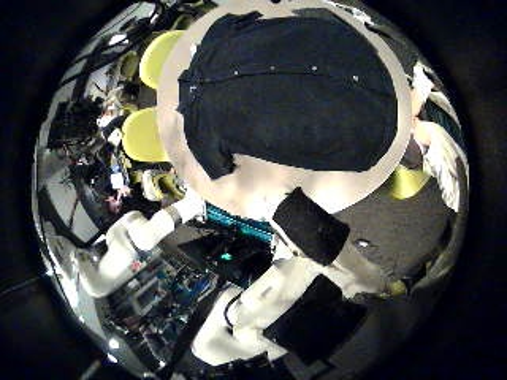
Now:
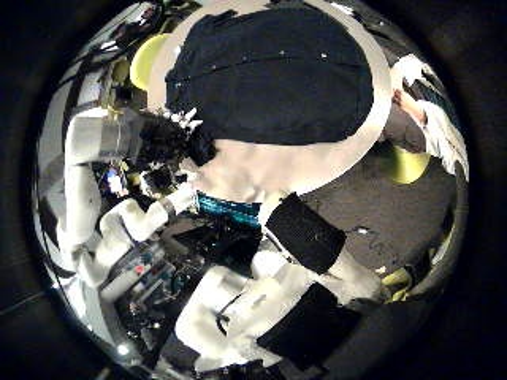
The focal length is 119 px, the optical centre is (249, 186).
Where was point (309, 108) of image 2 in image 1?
[336, 132]
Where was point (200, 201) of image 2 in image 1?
[208, 211]
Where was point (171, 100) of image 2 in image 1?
[185, 104]
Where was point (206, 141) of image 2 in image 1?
[223, 155]
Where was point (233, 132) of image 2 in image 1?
[255, 149]
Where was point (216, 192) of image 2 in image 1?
[228, 206]
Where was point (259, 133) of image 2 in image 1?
[283, 154]
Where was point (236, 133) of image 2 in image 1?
[258, 151]
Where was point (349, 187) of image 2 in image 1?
hidden
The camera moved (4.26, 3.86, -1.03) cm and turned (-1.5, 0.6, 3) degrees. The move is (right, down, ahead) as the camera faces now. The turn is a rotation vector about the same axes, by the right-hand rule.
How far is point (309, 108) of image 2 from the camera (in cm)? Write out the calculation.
Match in image 1: (336, 132)
Lens distortion: too large to triangulate
Depth by eye: about 20.6 cm
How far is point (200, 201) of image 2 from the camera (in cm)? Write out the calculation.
Match in image 1: (208, 211)
Lens distortion: small
Without the rotation = (208, 211) rotated by (1.5, -0.6, -3) degrees = (208, 210)
Shift in y = 210 - 201 = 9 px, too small to triangulate
Depth by eye: about 55.7 cm
